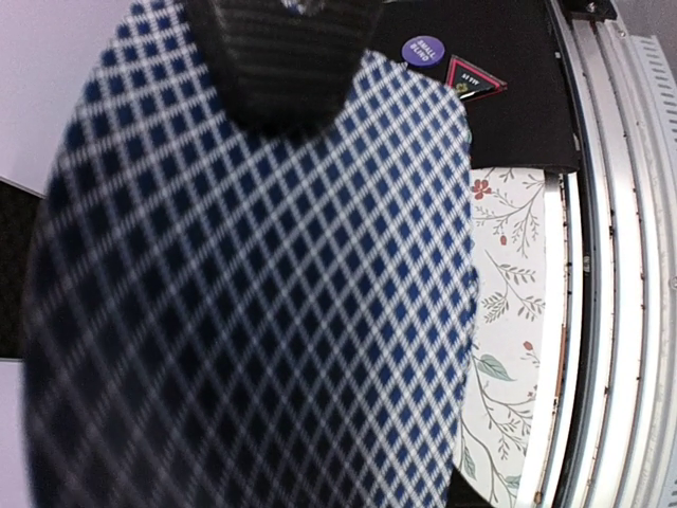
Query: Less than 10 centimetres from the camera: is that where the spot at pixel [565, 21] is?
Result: Nope
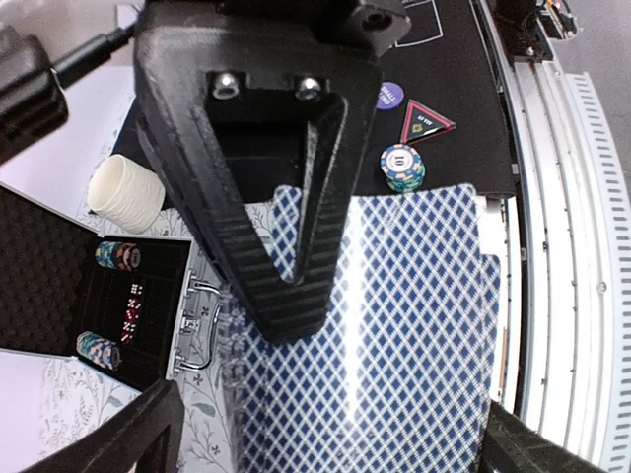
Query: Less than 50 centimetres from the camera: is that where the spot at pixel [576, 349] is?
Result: Yep
